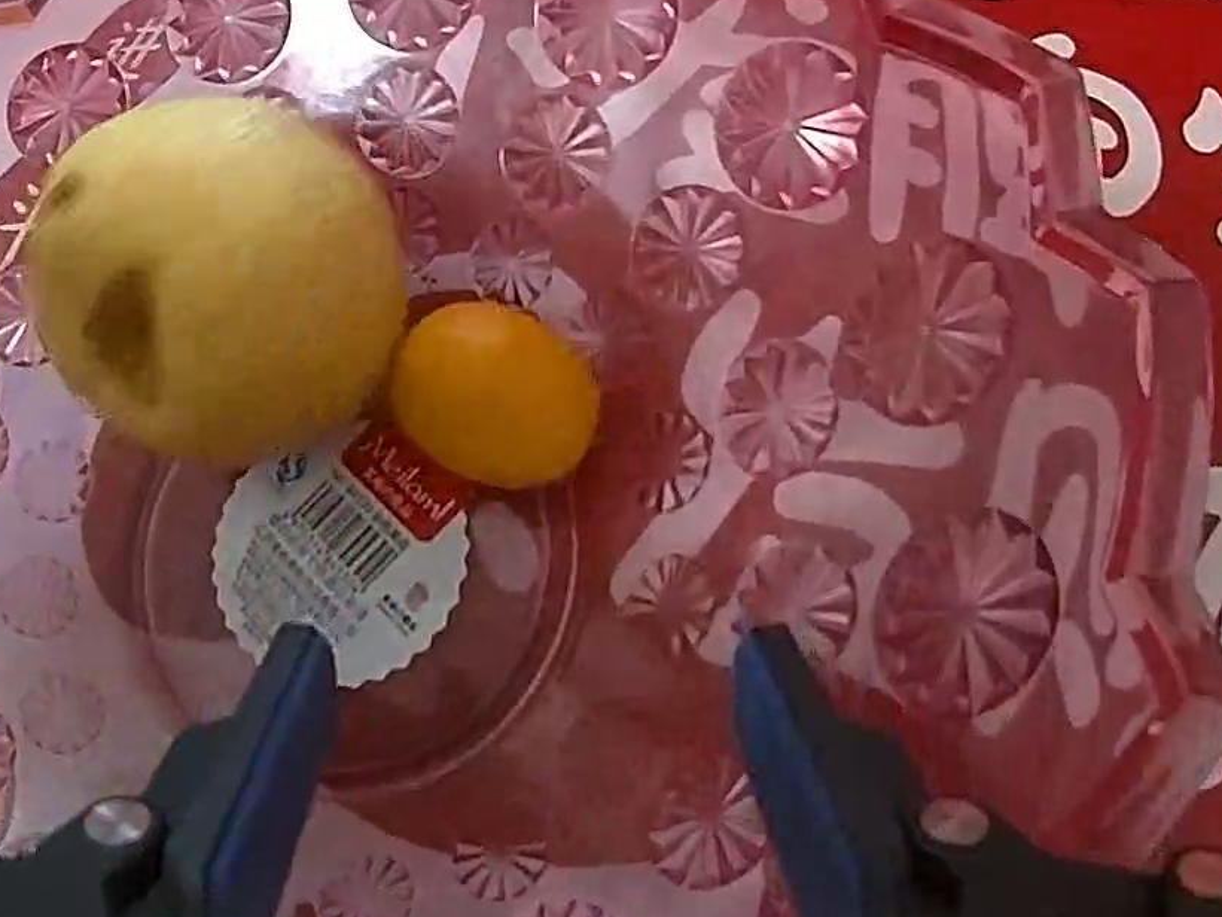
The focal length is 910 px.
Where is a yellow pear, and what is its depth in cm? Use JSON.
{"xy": [210, 261], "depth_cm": 13.5}
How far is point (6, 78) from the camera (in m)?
0.173
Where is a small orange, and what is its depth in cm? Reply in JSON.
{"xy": [491, 395], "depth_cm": 15.1}
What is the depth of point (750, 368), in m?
0.160
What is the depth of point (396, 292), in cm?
15.0
